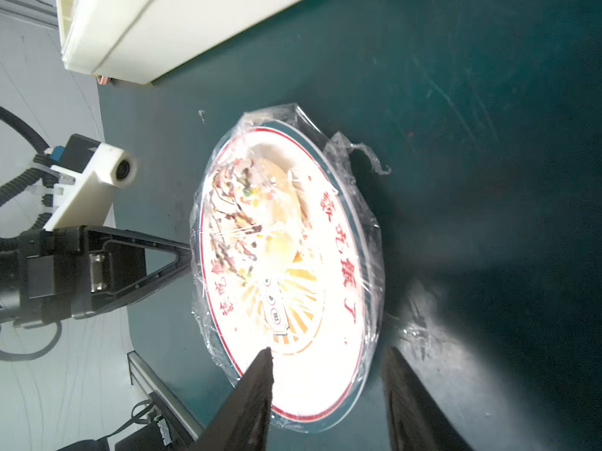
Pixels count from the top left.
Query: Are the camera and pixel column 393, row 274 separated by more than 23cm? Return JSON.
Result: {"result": false}
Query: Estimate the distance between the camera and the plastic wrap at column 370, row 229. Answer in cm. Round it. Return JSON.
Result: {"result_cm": 11}
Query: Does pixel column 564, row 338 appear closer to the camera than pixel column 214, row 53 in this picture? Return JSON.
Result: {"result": true}
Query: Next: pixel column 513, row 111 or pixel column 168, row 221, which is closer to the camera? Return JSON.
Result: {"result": "pixel column 513, row 111"}
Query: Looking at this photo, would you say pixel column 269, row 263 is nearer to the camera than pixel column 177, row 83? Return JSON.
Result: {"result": true}
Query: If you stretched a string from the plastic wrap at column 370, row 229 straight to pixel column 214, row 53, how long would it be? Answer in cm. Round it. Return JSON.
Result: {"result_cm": 20}
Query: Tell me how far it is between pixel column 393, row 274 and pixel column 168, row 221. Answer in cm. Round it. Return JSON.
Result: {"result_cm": 30}
